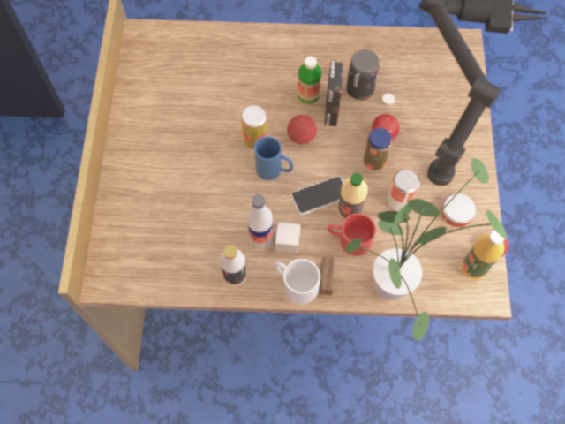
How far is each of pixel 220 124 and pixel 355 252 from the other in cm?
52.8

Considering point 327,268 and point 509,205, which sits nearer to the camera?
point 327,268

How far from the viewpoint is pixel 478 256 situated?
164.1cm

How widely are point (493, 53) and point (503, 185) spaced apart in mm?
637

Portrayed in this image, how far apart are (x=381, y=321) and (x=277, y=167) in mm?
930

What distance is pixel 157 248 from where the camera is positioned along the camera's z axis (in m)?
1.78

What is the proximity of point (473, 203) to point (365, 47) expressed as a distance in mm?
582

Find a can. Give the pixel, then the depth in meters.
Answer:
[253,124], 1.796 meters

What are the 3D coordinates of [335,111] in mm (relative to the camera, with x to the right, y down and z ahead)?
(143, -269, 1868)

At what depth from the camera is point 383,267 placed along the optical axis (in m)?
1.66

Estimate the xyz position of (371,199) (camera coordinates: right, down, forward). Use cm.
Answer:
(23.5, -3.4, 184.4)

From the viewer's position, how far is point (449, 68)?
2018 millimetres

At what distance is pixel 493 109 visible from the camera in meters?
2.88

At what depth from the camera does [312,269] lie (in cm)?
171.3

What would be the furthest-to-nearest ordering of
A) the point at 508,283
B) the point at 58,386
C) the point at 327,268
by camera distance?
the point at 508,283, the point at 58,386, the point at 327,268

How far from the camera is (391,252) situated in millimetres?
1671

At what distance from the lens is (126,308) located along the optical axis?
223.0 cm

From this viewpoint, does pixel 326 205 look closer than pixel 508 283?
Yes
